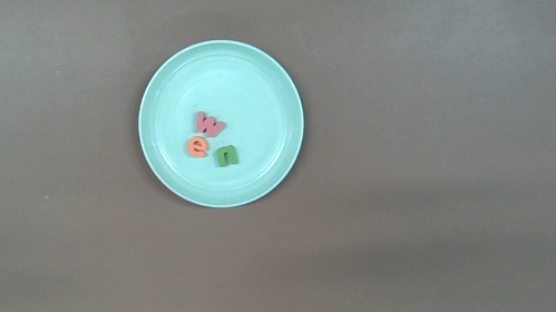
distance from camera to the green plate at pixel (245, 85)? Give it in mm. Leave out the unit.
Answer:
522
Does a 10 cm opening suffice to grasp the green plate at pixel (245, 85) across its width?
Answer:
No
